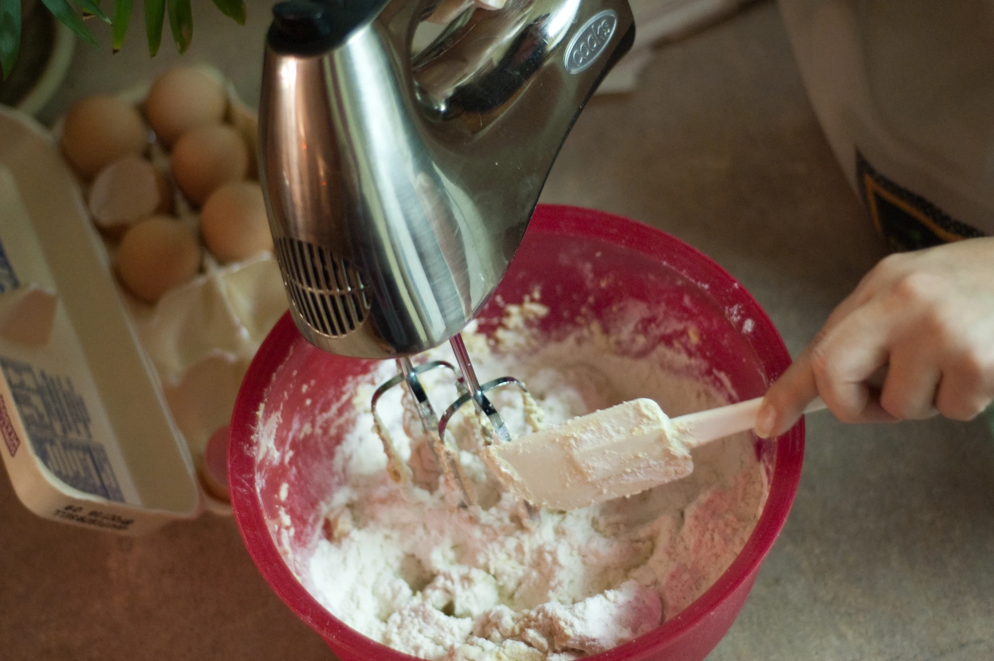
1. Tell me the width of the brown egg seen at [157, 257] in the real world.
4.6 cm
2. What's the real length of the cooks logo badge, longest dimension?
2.9 cm
